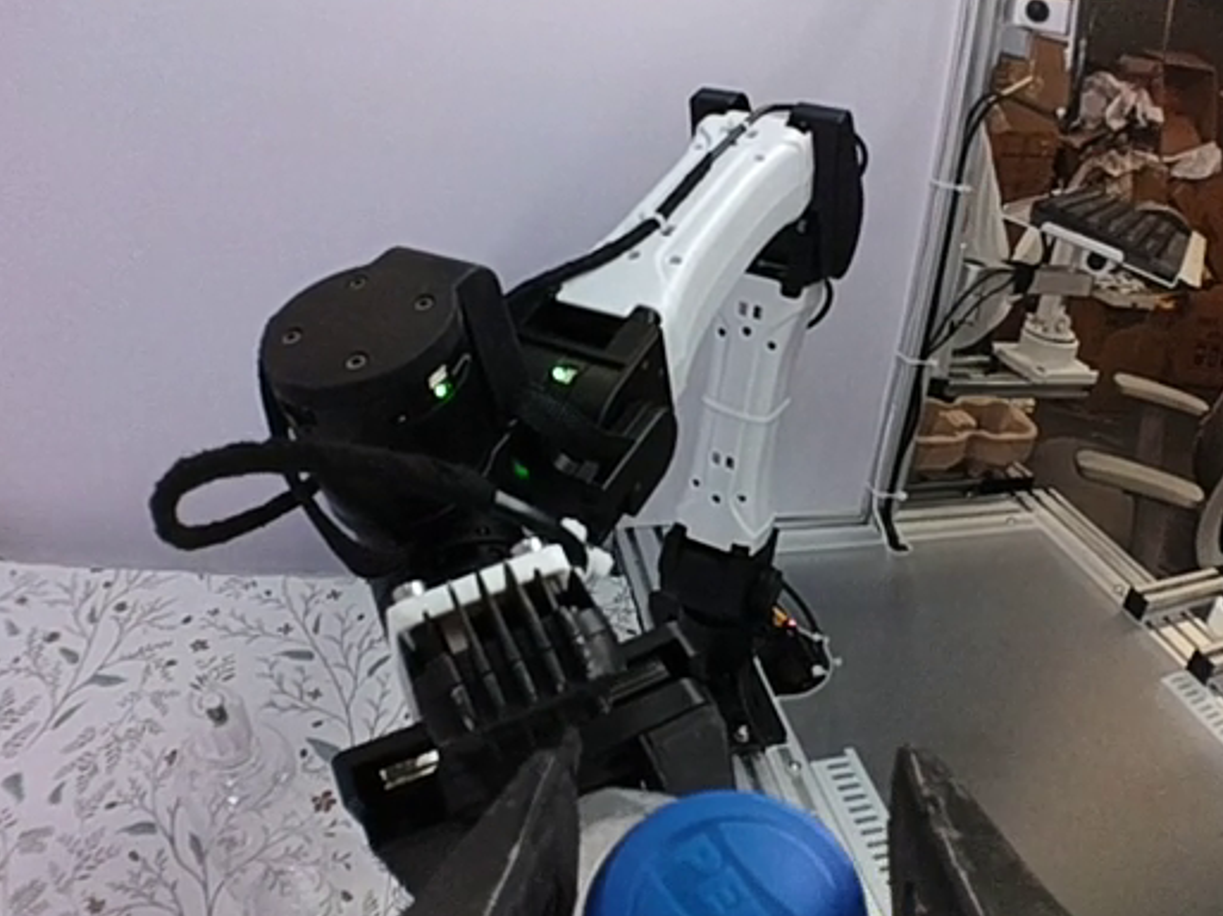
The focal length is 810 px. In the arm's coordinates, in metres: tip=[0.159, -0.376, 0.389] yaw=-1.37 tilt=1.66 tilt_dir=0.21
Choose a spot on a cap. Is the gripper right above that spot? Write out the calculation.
Cap: pixel (725, 883)
Spot straight below the gripper: below the picture
Gap right in the picture ≈ -0.001 m
Gap up in the picture ≈ -0.021 m (as if seen from straight overhead; perspective puts the point's pixel above the landing spot)
Picture right, in the arm's axes = (cos(yaw), sin(yaw)) = (cos(-1.37), sin(-1.37)) = (0.199, -0.980)
Picture up, in the arm's axes = (-sin(yaw), cos(yaw)) = (0.980, 0.199)
Move = gap right * picture right + gap up * picture up = -0.001 * (0.199, -0.980) + (-0.021) * (0.980, 0.199) = (-0.021, -0.003) m
New position = tip + move = (0.159, -0.376) + (-0.021, -0.003) = (0.138, -0.379) m
Length of the move = sqrt((-0.021)^2 + (-0.003)^2) = 0.021 m
Lined up (within 0.02 m)? 0.021 >= 0.02, so no
